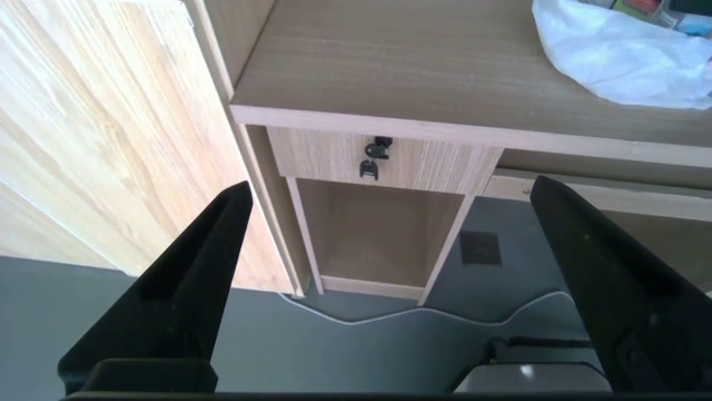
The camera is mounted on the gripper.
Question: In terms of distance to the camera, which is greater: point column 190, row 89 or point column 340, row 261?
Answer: point column 340, row 261

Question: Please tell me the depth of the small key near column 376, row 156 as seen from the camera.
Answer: 446 millimeters

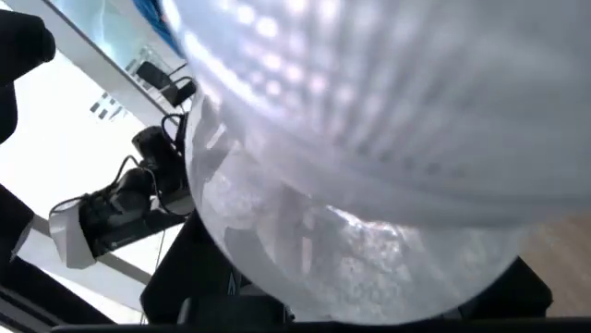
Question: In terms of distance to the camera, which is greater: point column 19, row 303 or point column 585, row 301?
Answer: point column 585, row 301

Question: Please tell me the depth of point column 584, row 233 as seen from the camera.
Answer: 410 millimeters

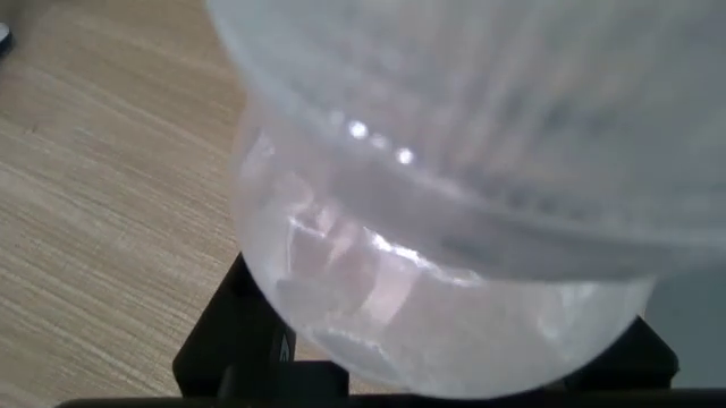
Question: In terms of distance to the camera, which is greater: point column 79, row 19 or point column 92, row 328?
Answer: point column 79, row 19

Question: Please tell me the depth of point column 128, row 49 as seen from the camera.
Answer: 290 millimeters

